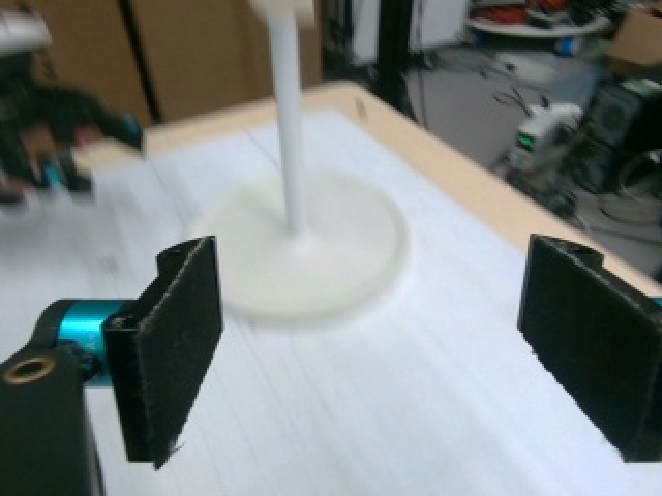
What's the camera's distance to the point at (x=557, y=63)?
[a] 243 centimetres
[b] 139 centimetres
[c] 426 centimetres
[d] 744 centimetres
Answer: a
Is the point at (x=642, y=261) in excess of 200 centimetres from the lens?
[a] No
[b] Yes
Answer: a
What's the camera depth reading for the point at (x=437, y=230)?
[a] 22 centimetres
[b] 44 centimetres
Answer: b
